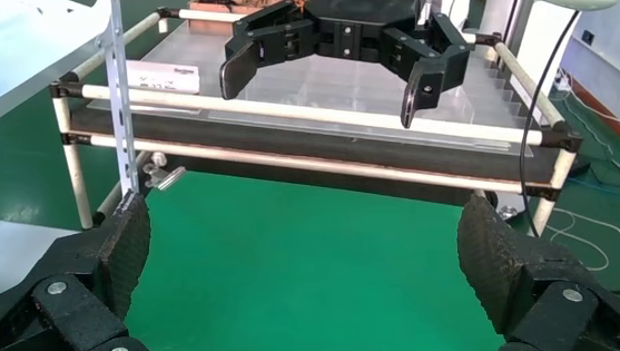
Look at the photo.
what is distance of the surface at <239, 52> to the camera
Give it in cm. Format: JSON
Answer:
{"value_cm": 29.2}
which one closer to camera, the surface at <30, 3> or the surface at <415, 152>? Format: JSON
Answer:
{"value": "surface at <30, 3>"}
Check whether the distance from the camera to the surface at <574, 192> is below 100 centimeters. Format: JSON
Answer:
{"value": false}
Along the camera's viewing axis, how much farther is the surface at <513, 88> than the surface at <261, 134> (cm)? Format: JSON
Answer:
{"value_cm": 23.7}
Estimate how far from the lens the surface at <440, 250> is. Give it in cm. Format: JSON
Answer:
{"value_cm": 72.0}
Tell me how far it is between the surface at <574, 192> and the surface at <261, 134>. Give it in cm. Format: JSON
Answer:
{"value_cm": 181.1}
